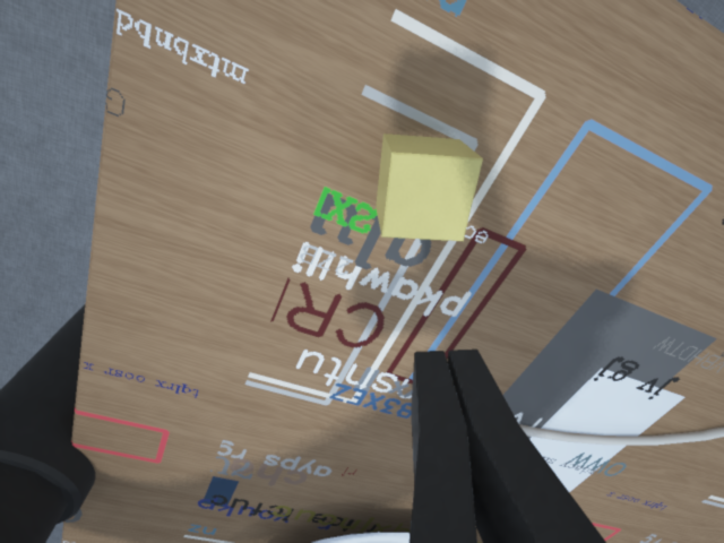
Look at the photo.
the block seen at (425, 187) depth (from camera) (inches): 5.5
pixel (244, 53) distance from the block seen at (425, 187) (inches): 3.4
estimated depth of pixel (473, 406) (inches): 3.0
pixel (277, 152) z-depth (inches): 6.5
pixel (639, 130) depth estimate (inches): 6.5
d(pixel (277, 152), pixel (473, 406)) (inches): 5.2
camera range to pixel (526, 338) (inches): 8.9
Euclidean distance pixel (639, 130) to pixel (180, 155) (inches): 7.8
